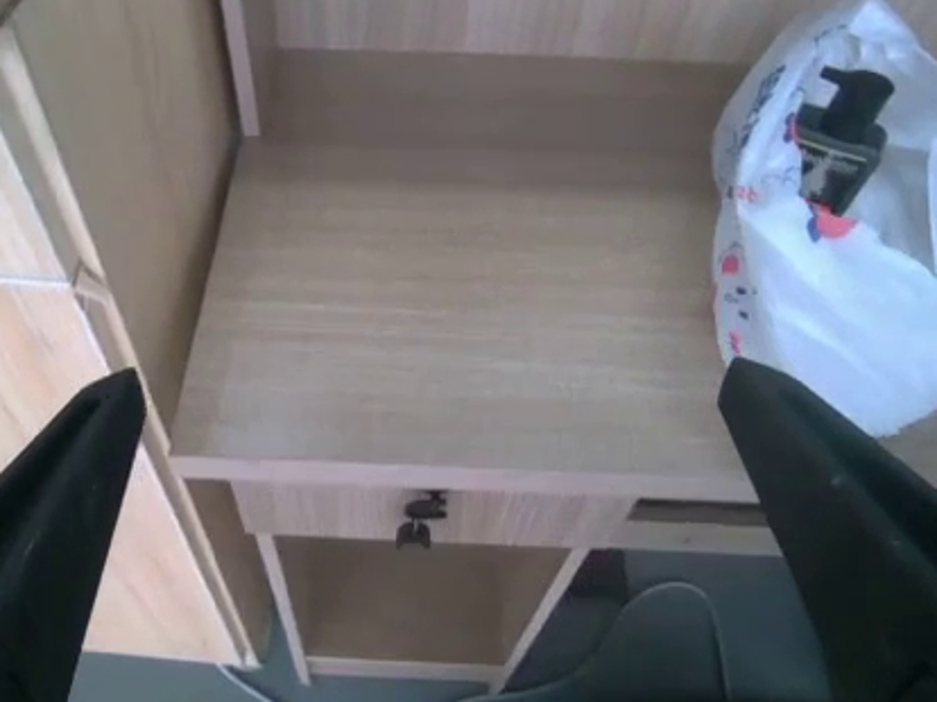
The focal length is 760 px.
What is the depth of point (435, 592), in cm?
106.3
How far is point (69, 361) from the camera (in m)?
0.483
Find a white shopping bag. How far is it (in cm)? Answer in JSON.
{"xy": [890, 302], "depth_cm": 41.8}
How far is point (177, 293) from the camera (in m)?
0.571
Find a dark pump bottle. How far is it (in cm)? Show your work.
Pixel: (840, 132)
Edge pixels: (797, 135), (882, 146)
Size in the image = sqrt((882 - 797)^2 + (146 - 135)^2) = 86 px
Physical size ≈ 5.6 cm
Depth = focal length * physical size / size in the image = 760 * 5.6 / 86 = 49.5 cm
